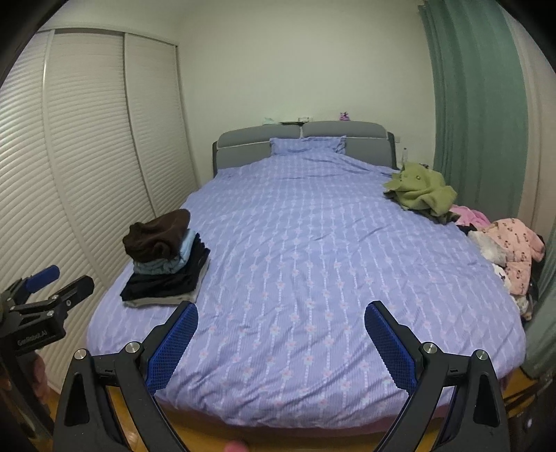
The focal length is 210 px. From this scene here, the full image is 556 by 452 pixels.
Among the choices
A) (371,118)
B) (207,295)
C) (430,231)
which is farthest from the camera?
(371,118)

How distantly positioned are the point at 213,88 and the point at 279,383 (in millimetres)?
2684

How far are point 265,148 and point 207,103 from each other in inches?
39.81

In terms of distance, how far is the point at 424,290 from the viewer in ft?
1.920

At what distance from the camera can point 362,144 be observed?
1.807 m

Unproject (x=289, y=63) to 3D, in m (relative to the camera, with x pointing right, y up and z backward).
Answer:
(0.090, 1.887, -1.742)

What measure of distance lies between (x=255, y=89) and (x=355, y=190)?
165.0 centimetres

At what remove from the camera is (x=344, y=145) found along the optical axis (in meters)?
1.812

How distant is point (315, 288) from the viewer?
63.9 centimetres

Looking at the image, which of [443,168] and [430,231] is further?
[443,168]

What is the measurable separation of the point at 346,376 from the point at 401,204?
3.247 ft

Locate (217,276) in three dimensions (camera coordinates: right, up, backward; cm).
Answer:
(-23.1, -13.5, -74.9)

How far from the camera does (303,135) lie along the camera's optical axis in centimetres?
194.4

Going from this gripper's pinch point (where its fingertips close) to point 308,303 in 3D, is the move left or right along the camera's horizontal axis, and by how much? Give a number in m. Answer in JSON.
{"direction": "right", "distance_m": 0.079}

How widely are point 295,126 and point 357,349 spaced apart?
6.774 feet

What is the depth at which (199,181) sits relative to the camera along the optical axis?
2.596m

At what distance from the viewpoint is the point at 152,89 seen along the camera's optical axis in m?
1.485

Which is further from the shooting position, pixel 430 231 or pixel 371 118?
pixel 371 118

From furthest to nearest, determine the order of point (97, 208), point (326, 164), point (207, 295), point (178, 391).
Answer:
point (326, 164)
point (97, 208)
point (207, 295)
point (178, 391)

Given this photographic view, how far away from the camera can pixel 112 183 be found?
1.246 m

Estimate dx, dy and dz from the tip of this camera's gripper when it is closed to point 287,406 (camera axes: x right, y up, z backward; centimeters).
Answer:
(1.4, -32.7, -23.4)

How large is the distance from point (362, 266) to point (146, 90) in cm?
231.1

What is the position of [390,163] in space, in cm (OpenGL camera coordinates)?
(107.7, 74.6, -182.8)

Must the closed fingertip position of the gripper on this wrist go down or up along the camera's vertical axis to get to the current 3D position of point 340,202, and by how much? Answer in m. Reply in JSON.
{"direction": "up", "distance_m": 0.237}

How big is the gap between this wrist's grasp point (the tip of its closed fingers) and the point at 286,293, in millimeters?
527

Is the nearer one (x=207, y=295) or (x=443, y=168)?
(x=207, y=295)

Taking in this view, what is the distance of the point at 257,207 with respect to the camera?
118.9 cm
